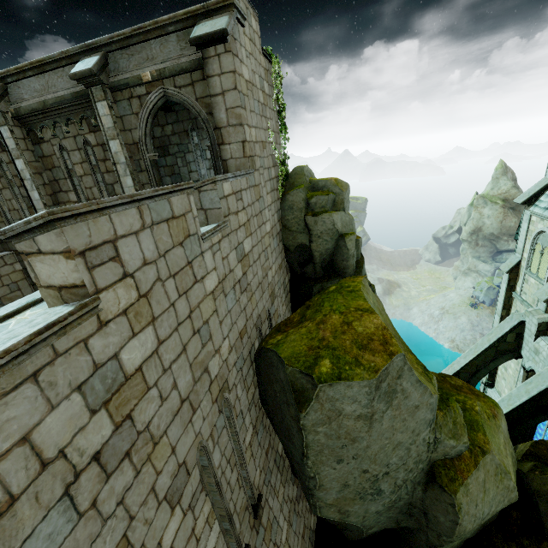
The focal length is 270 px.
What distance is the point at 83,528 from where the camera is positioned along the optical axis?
2.45m

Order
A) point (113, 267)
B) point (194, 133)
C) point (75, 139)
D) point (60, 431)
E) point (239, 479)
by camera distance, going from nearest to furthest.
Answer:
point (60, 431)
point (113, 267)
point (239, 479)
point (75, 139)
point (194, 133)

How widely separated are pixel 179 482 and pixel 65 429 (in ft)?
7.19

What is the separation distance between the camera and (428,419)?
230 inches

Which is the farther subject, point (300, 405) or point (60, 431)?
point (300, 405)

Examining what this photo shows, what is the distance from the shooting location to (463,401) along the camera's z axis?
7.64 metres

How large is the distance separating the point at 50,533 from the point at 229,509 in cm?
399

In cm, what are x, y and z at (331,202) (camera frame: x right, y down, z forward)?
(199, -246, 941)

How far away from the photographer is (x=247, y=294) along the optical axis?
21.4ft

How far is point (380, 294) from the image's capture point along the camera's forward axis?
7462cm

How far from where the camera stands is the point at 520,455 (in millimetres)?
8594

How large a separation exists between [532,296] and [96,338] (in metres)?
23.9

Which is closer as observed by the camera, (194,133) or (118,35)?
(118,35)

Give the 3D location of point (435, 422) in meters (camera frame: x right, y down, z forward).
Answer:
(3.61, 3.33, 6.14)

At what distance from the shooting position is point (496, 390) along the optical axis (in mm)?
22516

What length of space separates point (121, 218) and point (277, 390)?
176 inches

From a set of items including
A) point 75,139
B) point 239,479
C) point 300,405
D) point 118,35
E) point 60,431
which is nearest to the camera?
point 60,431

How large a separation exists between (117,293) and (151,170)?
6172mm

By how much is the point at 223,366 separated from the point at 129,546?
2621 millimetres

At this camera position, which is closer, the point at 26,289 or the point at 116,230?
the point at 116,230

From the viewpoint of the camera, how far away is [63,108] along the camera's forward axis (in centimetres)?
783

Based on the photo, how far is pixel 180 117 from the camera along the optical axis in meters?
10.3

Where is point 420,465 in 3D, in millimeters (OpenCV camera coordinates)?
(3324, 4332, 6203)
